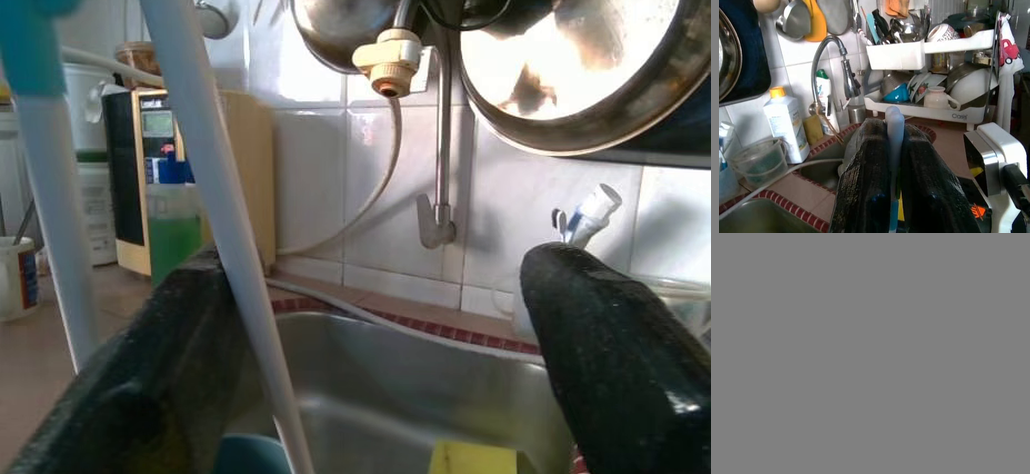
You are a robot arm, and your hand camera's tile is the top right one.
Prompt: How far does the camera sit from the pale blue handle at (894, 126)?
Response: 3.2in

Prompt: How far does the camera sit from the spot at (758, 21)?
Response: 19.1in

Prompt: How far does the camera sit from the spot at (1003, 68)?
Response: 23.2in

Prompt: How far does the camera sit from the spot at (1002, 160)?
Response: 4.9in

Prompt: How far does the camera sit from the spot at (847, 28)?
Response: 31.5in

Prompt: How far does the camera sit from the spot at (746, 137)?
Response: 21.1in

